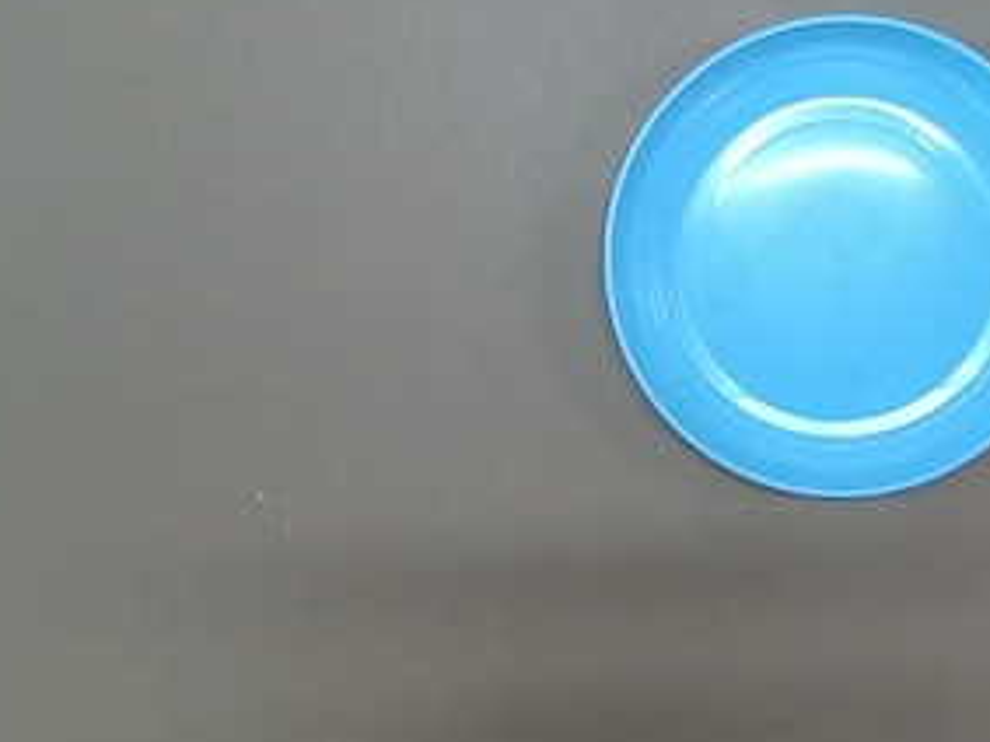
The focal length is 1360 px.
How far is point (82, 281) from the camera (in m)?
0.582
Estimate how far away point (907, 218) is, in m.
0.572
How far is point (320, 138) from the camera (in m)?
0.575
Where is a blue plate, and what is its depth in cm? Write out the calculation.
Pixel: (848, 229)
Edge pixels: (844, 19), (844, 495)
Apparent size = 495 - 19 = 476 px
Actual size ≈ 19.6 cm
Distance = focal length * actual size / apparent size = 1360 * 19.6 / 476 = 56.0 cm
